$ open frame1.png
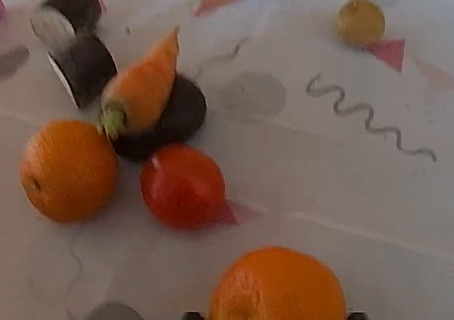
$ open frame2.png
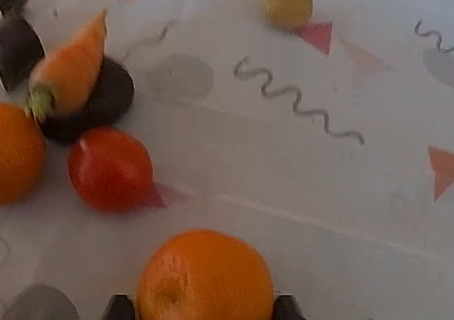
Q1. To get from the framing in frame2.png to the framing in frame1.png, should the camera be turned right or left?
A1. left

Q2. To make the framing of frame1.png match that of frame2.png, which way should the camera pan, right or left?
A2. right

